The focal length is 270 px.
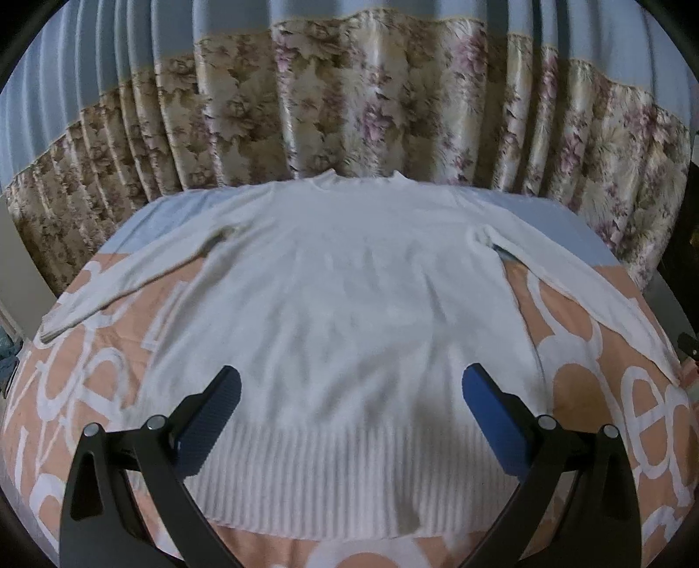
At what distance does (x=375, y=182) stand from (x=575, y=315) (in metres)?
0.393

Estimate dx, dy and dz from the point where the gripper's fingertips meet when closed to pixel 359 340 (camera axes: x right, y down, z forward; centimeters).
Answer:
(0.9, 1.1, 9.6)

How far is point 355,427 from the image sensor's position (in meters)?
0.170

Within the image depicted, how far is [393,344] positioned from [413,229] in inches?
7.52

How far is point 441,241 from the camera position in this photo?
33.2 centimetres

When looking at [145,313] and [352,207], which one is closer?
[145,313]

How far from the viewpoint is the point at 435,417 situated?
0.173 m

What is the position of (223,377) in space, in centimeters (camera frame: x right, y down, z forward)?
(-5.0, 3.6, 9.5)

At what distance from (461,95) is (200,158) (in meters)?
0.759

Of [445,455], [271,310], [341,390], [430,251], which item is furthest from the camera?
[430,251]

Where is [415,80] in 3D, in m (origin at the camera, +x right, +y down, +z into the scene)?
(0.164, -0.517, 0.512)

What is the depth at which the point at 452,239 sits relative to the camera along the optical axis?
33.3 cm

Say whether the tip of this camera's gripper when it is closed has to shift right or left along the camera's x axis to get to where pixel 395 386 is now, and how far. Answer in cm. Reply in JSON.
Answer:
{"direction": "right", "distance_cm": 3.5}

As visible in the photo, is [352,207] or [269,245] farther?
[352,207]

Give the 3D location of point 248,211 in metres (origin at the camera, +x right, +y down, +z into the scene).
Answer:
(-0.169, -0.126, 0.415)

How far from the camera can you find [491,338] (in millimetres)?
220

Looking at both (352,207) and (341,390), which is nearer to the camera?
(341,390)

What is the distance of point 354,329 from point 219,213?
33.7 centimetres

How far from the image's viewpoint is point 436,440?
0.527 feet

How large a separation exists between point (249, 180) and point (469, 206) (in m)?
0.604

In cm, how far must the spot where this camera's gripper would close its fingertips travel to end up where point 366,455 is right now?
8.3

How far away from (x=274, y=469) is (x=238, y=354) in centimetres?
10.7

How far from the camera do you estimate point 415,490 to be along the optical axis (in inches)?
5.29

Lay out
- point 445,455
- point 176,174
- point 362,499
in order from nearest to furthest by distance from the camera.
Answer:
1. point 362,499
2. point 445,455
3. point 176,174

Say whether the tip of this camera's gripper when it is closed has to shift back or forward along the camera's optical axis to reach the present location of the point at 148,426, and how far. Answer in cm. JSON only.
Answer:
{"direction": "back", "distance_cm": 7.3}

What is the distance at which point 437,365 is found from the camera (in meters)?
0.204

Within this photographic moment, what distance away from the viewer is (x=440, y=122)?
565 mm
